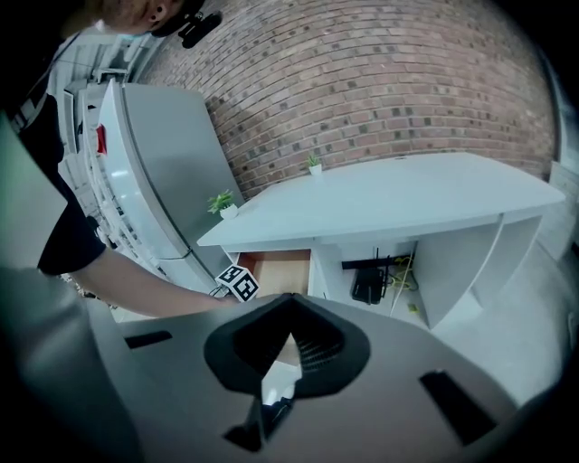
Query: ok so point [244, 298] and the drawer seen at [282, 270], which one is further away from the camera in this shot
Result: The drawer seen at [282, 270]
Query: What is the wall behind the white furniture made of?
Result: The wall behind it is made of brick.
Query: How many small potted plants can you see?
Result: There are two small potted plants.
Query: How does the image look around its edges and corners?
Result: Dark and warped, like a fisheye view
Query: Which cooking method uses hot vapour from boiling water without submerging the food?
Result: Steaming
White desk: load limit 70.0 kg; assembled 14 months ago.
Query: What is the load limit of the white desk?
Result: The white desk's load limit is 70.0 kg.
